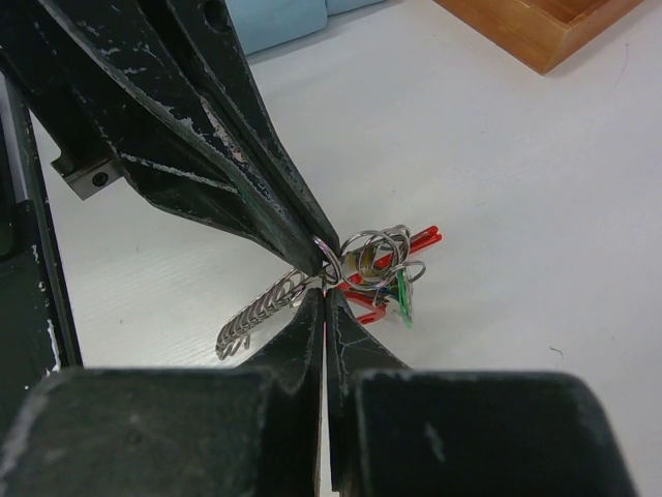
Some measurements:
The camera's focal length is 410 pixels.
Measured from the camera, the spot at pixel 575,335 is 280 mm away.
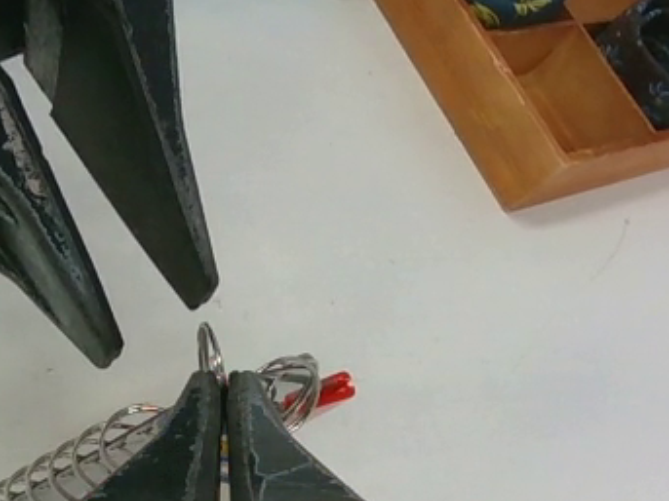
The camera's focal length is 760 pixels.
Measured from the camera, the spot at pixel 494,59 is 429 mm away.
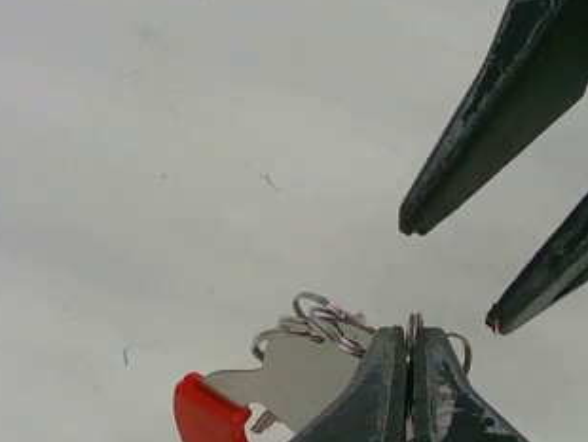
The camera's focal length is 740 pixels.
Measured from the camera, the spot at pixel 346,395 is 105 mm away.
